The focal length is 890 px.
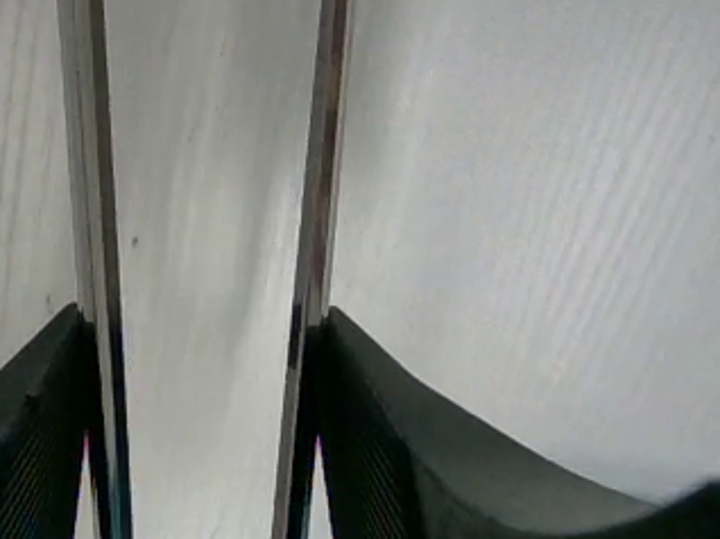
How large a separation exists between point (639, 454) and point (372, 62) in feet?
0.407

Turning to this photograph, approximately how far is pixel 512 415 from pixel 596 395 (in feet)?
0.068

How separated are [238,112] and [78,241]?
0.049 m

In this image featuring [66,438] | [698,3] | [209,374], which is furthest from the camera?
[209,374]

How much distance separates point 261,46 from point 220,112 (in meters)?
0.017

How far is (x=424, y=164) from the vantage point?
0.201 metres

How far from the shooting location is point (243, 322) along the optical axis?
0.704ft

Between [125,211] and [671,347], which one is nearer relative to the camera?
[125,211]

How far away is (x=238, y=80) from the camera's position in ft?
0.619

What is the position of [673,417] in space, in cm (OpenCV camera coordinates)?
(7.7, 3.6, 23.7)

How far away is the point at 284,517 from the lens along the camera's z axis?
0.243 m

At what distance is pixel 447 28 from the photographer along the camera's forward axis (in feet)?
0.618

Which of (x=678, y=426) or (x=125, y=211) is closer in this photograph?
(x=125, y=211)

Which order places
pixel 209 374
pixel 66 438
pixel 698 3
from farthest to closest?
1. pixel 209 374
2. pixel 698 3
3. pixel 66 438

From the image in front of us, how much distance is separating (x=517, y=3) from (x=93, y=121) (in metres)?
0.094

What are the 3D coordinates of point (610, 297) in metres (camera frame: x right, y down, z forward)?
(0.058, 0.006, 0.220)

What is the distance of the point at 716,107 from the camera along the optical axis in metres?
0.202

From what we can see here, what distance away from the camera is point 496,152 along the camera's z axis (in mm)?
202

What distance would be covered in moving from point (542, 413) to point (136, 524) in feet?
0.363

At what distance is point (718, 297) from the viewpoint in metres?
0.223

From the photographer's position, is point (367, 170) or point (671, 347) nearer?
point (367, 170)

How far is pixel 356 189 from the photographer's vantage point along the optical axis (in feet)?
0.664

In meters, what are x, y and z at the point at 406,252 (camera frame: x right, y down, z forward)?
(0.010, -0.004, 0.211)
